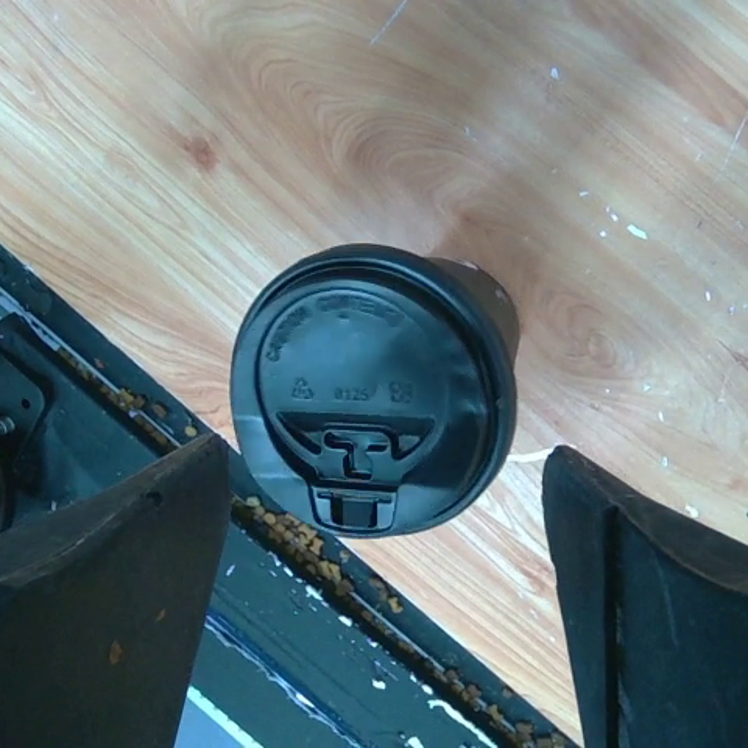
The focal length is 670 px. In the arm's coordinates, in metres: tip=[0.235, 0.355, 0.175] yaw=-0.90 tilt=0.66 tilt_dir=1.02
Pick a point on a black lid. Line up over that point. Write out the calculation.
Black lid: at (374, 365)
Where the gripper would land: (425, 401)
Error right in the image ≈ -0.015 m
Error up in the image ≈ 0.009 m
Image right, in the arm's axes = (cos(yaw), sin(yaw)) = (cos(-0.90), sin(-0.90)) = (0.622, -0.783)
Image up, in the arm's axes = (-sin(yaw), cos(yaw)) = (0.783, 0.622)
Move = error right · image right + error up · image up = -0.015 · (0.622, -0.783) + 0.009 · (0.783, 0.622) = (-0.002, 0.017) m
Target = tip + move = (0.235, 0.355) + (-0.002, 0.017) = (0.233, 0.372) m
Length of the move = √((-0.002)² + 0.017²) = 0.017 m
Lined up before the move (within 0.02 m)? 0.017 < 0.02, so yes
